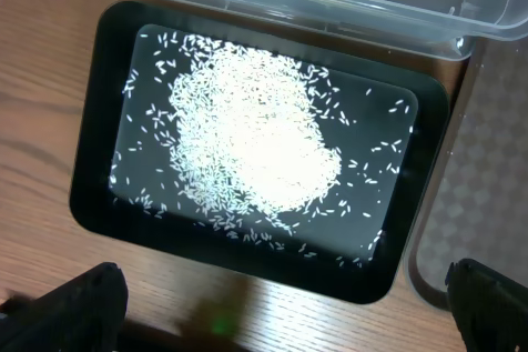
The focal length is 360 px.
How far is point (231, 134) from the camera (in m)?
0.312
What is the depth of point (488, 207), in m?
0.309
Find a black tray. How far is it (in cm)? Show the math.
Pixel: (355, 283)
Edges: (85, 107), (420, 197)
Size in the image = √((420 − 85)² + (197 − 107)²) = 347 px
Real size ≈ 28.2 cm
Distance = focal length × real size ÷ size in the image = 360 × 28.2 ÷ 347 = 29.3 cm
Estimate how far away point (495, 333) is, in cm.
7.8
